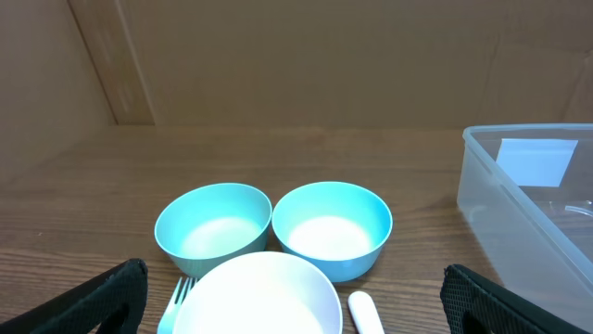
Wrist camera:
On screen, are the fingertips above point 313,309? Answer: Yes.
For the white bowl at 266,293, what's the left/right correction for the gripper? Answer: Looks like 2.7 cm left.
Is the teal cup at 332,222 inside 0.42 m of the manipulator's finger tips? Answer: Yes
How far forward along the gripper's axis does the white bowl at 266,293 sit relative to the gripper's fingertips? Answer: About 11.8 cm.
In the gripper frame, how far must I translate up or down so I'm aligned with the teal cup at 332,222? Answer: Go 14.5 cm down.
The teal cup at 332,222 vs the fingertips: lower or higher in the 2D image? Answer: In the 2D image, the teal cup at 332,222 appears higher than the fingertips.
